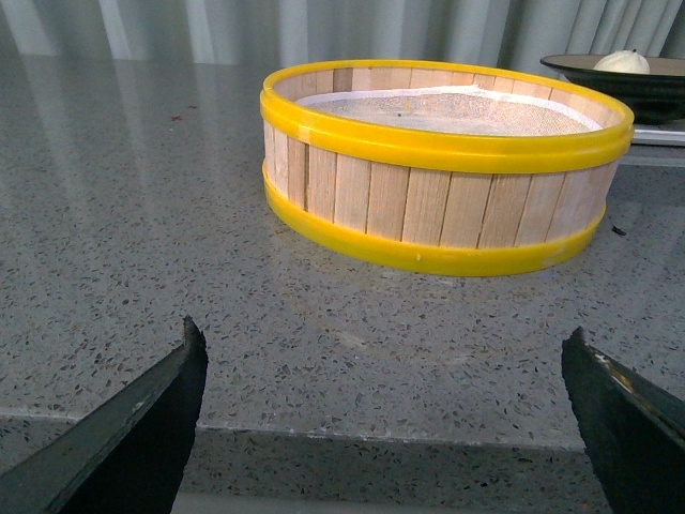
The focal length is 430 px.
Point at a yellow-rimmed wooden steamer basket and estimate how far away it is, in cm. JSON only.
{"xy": [405, 198], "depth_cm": 19.5}
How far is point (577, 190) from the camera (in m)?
0.201
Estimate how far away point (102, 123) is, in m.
0.407
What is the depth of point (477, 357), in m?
0.165
